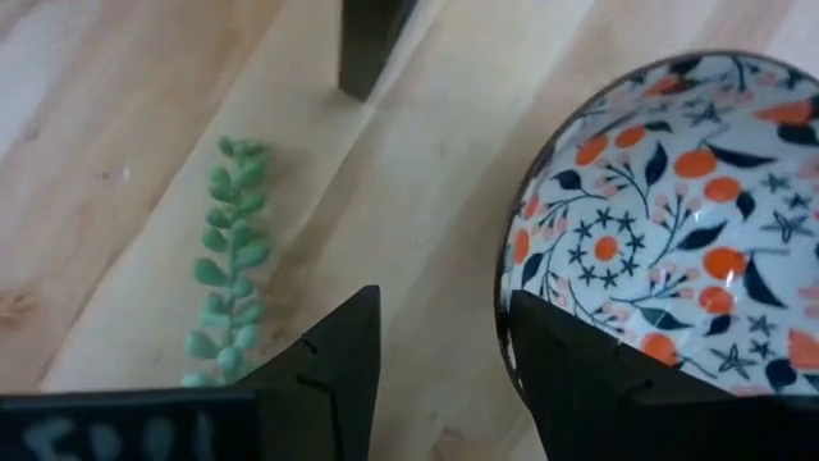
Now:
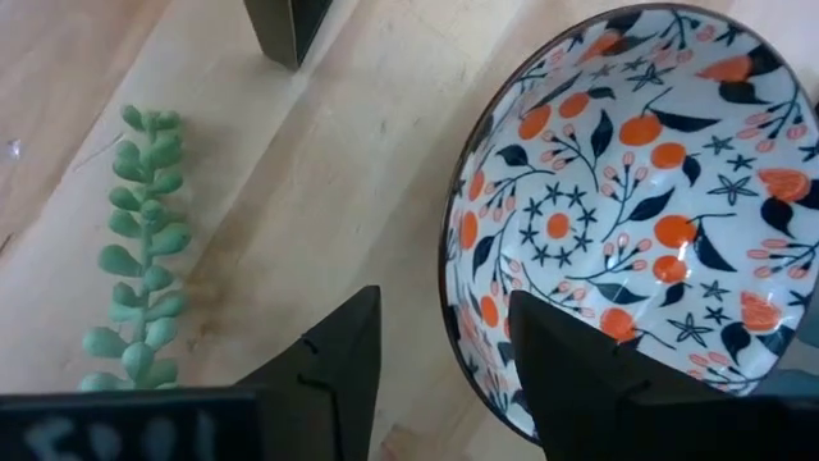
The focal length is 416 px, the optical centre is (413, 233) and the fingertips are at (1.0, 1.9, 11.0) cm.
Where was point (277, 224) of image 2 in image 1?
[345, 239]
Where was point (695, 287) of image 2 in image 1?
[742, 320]
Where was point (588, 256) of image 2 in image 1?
[633, 280]
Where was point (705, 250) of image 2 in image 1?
[755, 284]
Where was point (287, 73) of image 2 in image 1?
[357, 103]
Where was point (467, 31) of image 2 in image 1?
[520, 64]
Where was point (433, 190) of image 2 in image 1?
[488, 209]
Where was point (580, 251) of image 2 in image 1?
[626, 275]
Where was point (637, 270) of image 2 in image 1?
[683, 298]
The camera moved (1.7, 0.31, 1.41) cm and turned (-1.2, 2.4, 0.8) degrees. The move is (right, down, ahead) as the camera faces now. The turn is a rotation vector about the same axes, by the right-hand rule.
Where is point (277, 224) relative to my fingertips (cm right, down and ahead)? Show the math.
In image 1: (345, 239)
Lens distortion: small
Without the rotation = (345, 239) rotated by (1.2, -2.4, -0.8) degrees = (327, 231)
Parallax in x = 327 - 277 = 50 px
Pixels from centre = 327 - 413 = -86 px
Depth = (focal length · move right - pixels from centre · move ahead) / parallax = (416 · 1.7 - (-86) · 1.41) / 50 = (707.2 - (-121.26)) / 50 = 828.46 / 50 = 16.6 cm
Right of the camera = (x - centre x) · depth / focal length = (277 - 413) · 16.6 / 416 = -5.4 cm
Down from the camera = (y - centre y) · depth / focal length = (224 - 233) · 16.6 / 416 = -0.4 cm
Offset = (right, down, depth) - fingertips = (-5.4, -0.4, 16.6) - (1.0, 1.9, 11.0) = (-6.4, -2.3, 5.6) cm
Would the fingertips close on that exact spot? no
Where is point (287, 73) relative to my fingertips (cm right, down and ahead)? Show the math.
In image 1: (357, 103)
Lens distortion: small
Without the rotation = (357, 103) rotated by (1.2, -2.4, -0.8) degrees = (337, 93)
Parallax in x = 337 - 287 = 50 px
Pixels from centre = 337 - 413 = -76 px
Depth = (focal length · move right - pixels from centre · move ahead) / parallax = (416 · 1.7 - (-76) · 1.41) / 50 = (707.2 - (-107.16)) / 50 = 814.36 / 50 = 16.3 cm
Right of the camera = (x - centre x) · depth / focal length = (287 - 413) · 16.3 / 416 = -4.9 cm
Down from the camera = (y - centre y) · depth / focal length = (73 - 233) · 16.3 / 416 = -6.3 cm
Offset = (right, down, depth) - fingertips = (-4.9, -6.3, 16.3) - (1.0, 1.9, 11.0) = (-5.9, -8.2, 5.3) cm
Would the fingertips close on that exact spot? no
